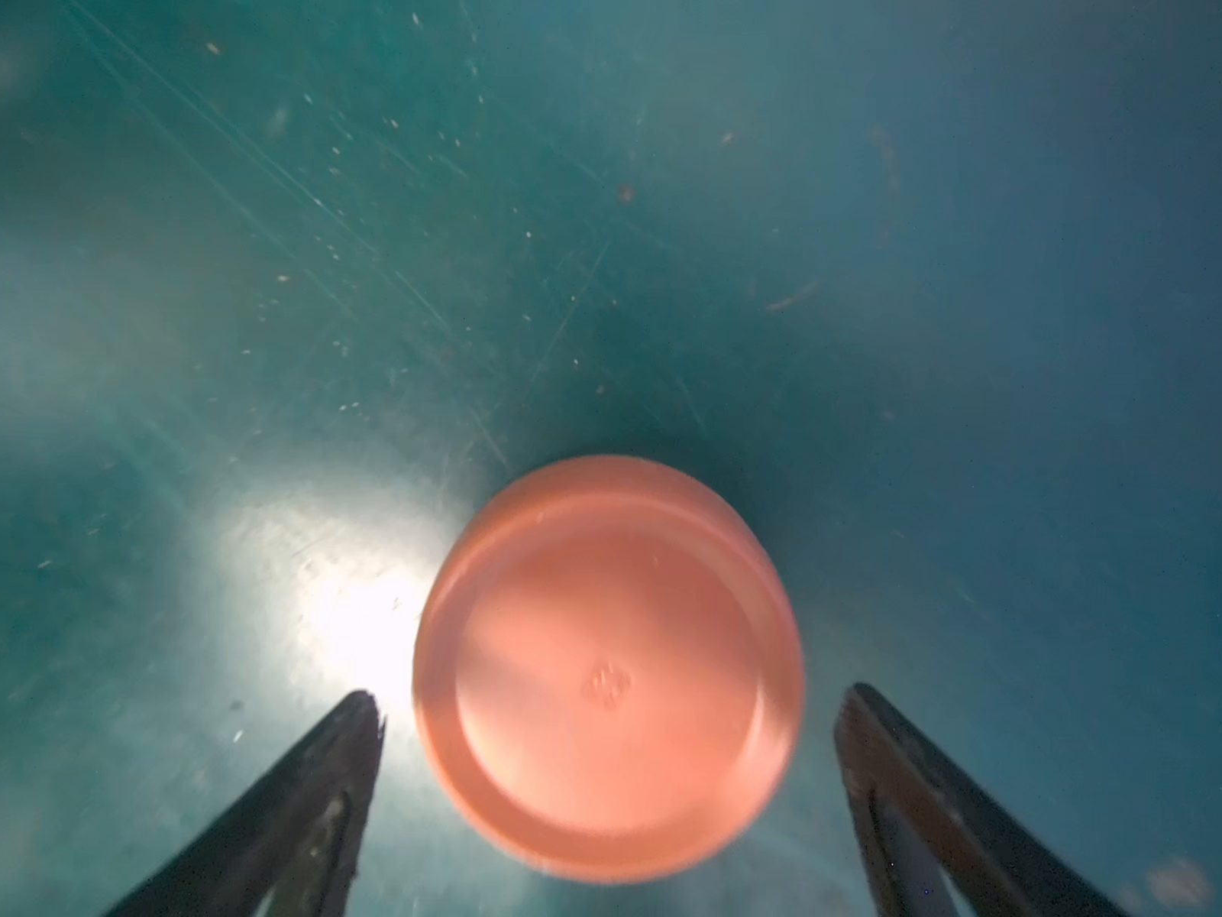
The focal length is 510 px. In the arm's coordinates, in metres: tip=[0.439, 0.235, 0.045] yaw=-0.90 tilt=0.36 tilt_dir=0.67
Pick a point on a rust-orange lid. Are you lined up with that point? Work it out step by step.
Rust-orange lid: at (607, 663)
Going straight down, the gripper lands at: (598, 697)
Error right in the picture ≈ 0.002 m
Error up in the picture ≈ 0.007 m
Picture right, in the arm's axes = (cos(yaw), sin(yaw)) = (cos(-0.90), sin(-0.90)) = (0.622, -0.783)
Picture up, in the arm's axes = (-sin(yaw), cos(yaw)) = (0.783, 0.622)
Move = error right * picture right + error up * picture up = 0.002 * (0.622, -0.783) + 0.007 * (0.783, 0.622) = (0.007, 0.003) m
Goal = tip + move = (0.439, 0.235) + (0.007, 0.003) = (0.446, 0.238) m
Distance to move = sqrt(0.007^2 + 0.003^2) = 0.008 m
Lined up (within 0.02 m)? 0.008 < 0.02, so yes
